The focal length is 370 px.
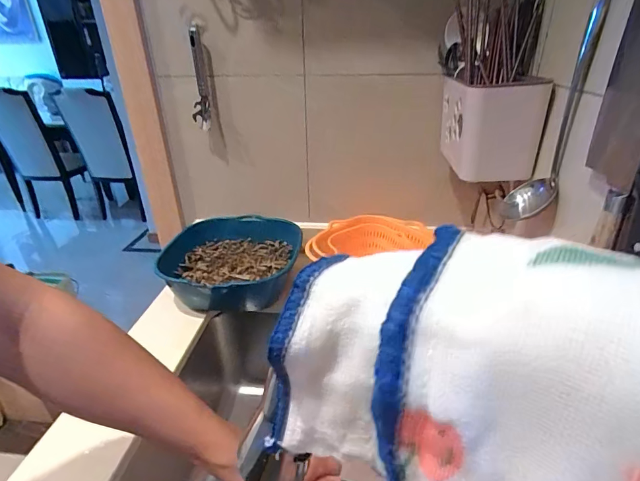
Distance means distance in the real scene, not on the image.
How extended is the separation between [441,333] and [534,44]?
22.68 inches

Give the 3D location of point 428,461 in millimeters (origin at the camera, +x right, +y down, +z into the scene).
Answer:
(25, 51, 86)

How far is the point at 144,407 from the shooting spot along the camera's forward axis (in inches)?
12.05

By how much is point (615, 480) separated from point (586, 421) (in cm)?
1.1

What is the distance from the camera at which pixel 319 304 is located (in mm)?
105

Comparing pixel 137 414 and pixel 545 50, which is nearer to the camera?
pixel 137 414

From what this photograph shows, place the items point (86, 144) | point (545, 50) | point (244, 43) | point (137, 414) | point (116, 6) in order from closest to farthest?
1. point (137, 414)
2. point (545, 50)
3. point (116, 6)
4. point (244, 43)
5. point (86, 144)

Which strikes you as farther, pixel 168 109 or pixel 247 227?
pixel 247 227

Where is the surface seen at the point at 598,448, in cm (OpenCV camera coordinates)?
(4.9, 3.6, 6.5)

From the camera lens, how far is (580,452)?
6.6cm

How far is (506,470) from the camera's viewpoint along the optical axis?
0.075 m

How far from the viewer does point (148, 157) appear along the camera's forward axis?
725mm

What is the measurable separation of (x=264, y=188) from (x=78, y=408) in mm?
531

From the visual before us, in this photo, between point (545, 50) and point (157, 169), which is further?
point (157, 169)

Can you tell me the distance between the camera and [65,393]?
289 millimetres

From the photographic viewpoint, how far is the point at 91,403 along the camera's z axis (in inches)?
11.67

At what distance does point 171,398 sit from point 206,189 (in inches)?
20.07

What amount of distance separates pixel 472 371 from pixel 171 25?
72.0cm

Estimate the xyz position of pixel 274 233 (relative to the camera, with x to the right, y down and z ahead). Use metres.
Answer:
(-0.094, -0.014, 0.756)

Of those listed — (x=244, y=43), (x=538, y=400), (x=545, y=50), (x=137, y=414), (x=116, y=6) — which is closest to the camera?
(x=538, y=400)

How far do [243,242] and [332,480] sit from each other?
48.5 cm

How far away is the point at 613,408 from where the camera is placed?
0.062 meters

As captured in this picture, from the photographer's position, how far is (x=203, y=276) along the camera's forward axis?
646 millimetres
